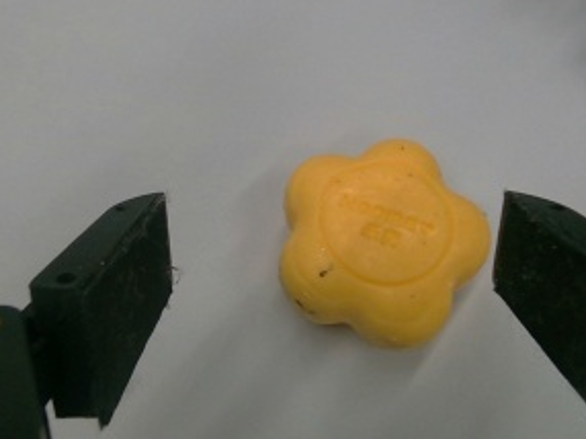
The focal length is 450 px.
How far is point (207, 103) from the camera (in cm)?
19.0
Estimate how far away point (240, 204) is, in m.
0.17
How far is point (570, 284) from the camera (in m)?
0.08
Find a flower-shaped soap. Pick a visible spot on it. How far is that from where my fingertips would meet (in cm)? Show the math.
Where the fingertips would meet: at (324, 222), depth ≈ 11.4 cm
Flower-shaped soap: at (388, 243), depth ≈ 12.6 cm
Ahead = object depth − fingertip depth = 12.6 − 11.4 = 1.2 cm
Right of the fingertips ≈ 1.9 cm
Down from the fingertips ≈ 0.7 cm
Straight-line distance = √(ahead² + right² + down²) = √(1.2² + 1.9² + 0.7²) = 2.4 cm
